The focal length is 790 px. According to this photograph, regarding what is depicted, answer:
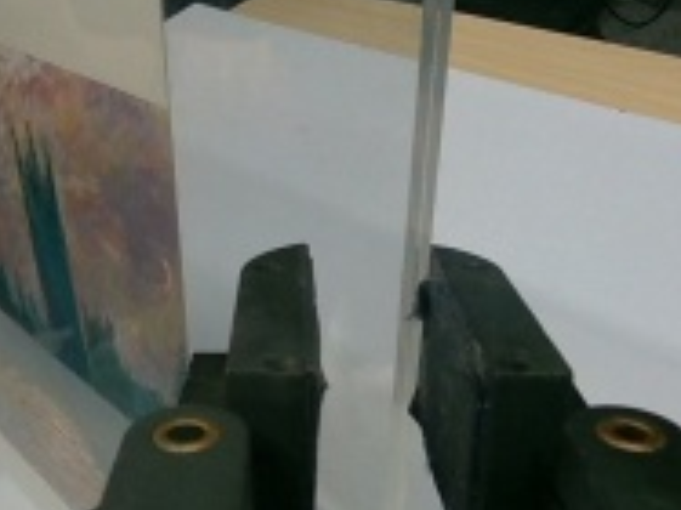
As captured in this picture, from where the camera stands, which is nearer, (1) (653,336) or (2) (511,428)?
(2) (511,428)

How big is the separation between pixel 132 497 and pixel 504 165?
1.341 feet

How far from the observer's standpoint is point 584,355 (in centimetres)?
34.0

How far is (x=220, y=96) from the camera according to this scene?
99mm

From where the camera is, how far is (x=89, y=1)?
125mm

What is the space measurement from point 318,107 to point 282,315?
0.92 inches

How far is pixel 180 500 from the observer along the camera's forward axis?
60mm

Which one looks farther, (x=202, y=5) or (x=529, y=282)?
(x=529, y=282)

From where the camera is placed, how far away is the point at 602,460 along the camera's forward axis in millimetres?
66

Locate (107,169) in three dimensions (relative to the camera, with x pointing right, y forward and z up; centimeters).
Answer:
(-4.3, 14.2, 1.6)

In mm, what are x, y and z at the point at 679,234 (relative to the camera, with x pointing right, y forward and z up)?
(159, 383, 9)

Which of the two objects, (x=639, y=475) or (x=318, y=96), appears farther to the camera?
(x=318, y=96)

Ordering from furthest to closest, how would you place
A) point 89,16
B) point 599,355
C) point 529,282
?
point 529,282 → point 599,355 → point 89,16

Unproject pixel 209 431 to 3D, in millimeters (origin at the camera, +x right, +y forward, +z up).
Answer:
(-11, 68, -15)

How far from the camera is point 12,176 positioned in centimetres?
18.1

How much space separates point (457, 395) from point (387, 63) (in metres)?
0.03

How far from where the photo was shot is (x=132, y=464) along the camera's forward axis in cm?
6.4

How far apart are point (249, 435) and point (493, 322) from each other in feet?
0.09

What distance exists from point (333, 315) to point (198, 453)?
34 millimetres

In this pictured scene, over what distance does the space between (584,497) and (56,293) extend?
149mm

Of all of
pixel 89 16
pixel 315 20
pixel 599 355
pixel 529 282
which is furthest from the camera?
pixel 529 282

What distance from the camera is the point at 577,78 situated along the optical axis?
21.27 inches

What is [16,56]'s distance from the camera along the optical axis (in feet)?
0.53
